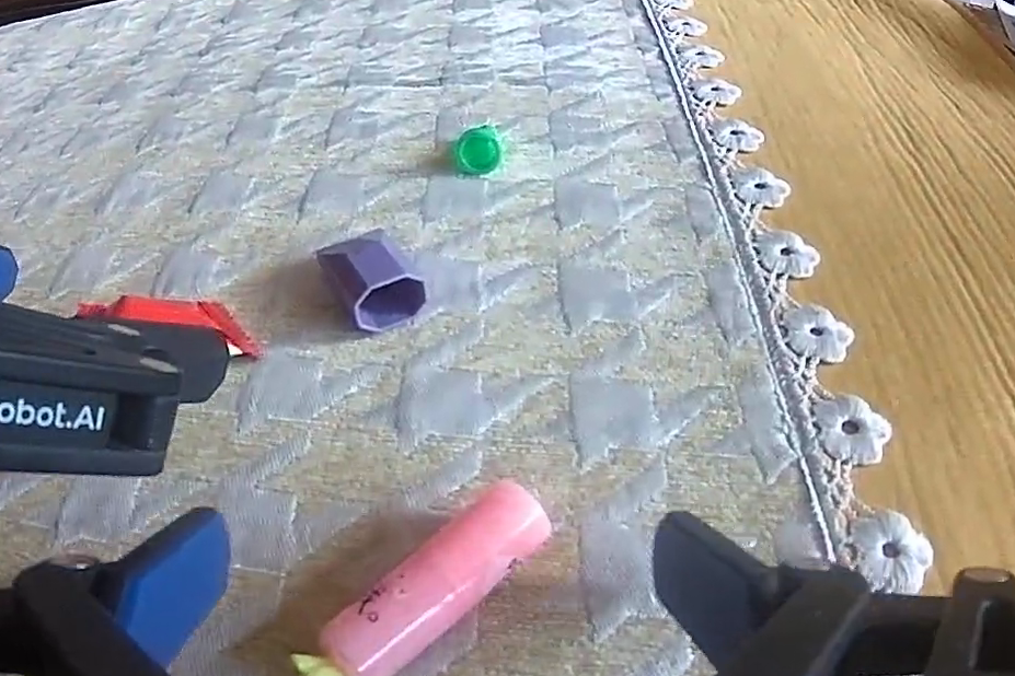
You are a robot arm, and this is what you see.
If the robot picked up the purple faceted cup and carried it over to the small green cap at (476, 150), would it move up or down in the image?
up

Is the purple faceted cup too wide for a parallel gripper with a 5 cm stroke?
No.

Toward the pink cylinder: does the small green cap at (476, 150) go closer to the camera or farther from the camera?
closer

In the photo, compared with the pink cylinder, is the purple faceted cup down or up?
up

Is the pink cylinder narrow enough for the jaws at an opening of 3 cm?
Yes.

